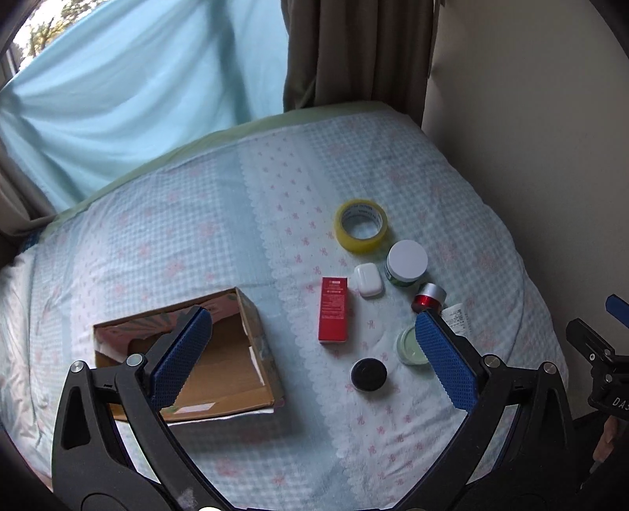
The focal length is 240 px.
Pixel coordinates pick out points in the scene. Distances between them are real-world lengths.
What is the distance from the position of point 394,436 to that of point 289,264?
0.36 metres

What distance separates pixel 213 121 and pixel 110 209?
1.695 feet

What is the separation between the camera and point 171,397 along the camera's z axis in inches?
2.64

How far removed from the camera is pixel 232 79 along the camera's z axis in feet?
2.29

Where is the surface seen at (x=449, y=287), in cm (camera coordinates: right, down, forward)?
(25.1, 8.7, 39.4)

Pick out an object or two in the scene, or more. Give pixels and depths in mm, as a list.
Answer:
- pale green jar (409, 347): 323 mm
- open cardboard box (220, 365): 349 mm

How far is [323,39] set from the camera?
487 mm

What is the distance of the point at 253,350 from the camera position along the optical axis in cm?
28.2

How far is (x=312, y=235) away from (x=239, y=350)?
25.1 centimetres

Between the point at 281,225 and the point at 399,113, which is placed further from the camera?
the point at 399,113

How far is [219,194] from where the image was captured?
20.69 inches

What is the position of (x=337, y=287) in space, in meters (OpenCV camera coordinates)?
(0.036, 0.074, 0.375)

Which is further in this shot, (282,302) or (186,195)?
(186,195)

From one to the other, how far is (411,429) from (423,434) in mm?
27

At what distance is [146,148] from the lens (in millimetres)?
764

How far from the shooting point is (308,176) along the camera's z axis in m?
0.54

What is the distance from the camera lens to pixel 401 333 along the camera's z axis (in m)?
0.35

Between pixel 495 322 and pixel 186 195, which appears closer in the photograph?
pixel 495 322
